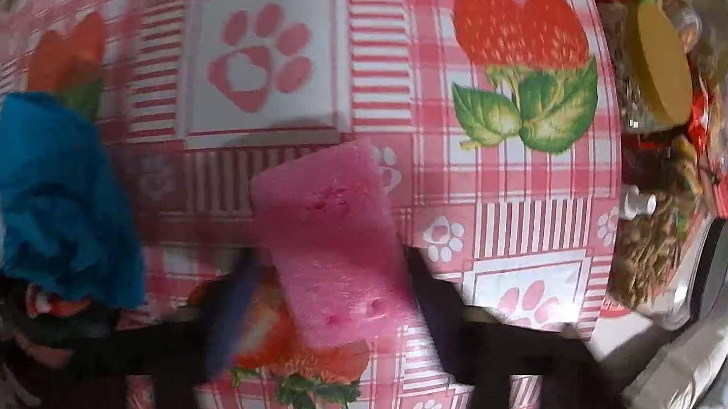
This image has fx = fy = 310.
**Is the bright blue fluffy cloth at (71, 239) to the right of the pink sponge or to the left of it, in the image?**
left

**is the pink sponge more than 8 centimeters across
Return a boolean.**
false

